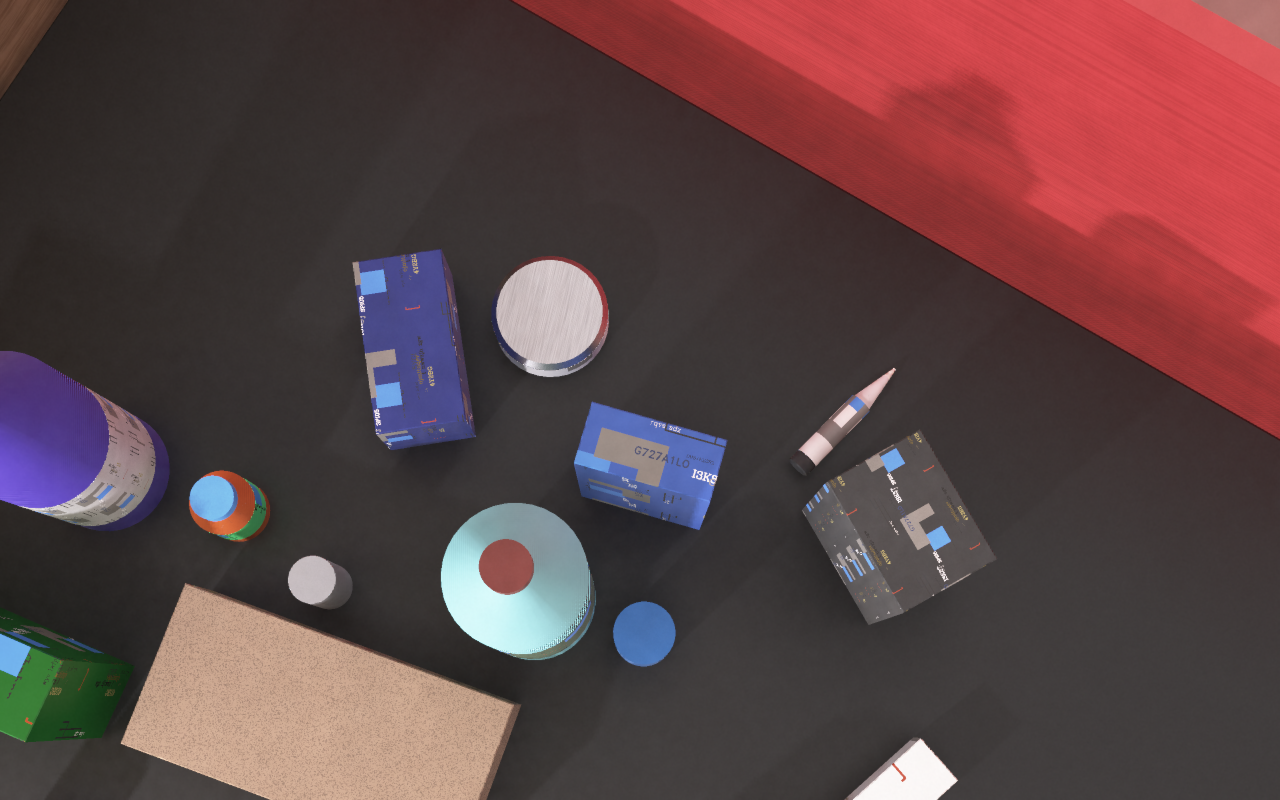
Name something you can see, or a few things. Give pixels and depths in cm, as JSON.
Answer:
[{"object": "bottle", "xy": [519, 581], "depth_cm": 99.8}, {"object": "marker", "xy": [837, 426], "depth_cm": 131.1}]

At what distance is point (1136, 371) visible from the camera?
133.7cm

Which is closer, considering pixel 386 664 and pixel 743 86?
pixel 386 664

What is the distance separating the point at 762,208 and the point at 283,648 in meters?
0.476

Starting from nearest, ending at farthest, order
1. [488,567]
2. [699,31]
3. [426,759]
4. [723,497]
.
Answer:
[488,567] → [426,759] → [723,497] → [699,31]

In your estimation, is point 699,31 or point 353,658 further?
point 699,31

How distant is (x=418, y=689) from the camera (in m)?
1.215

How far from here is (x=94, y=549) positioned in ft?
4.301

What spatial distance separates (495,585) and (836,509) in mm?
272

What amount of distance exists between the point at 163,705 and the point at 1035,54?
28.24 inches

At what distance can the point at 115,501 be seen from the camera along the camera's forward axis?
122.9cm

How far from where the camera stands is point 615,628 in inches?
48.74

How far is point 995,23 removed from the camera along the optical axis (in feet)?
3.772

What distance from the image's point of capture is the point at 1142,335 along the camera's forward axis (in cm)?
152.7

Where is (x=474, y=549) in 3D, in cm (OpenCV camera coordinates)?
(-9.6, 8.6, 104.3)

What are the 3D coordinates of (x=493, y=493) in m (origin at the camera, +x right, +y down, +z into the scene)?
(-0.107, 0.068, 1.319)

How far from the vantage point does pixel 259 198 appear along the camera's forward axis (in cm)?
135.5

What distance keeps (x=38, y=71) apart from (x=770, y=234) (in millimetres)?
569
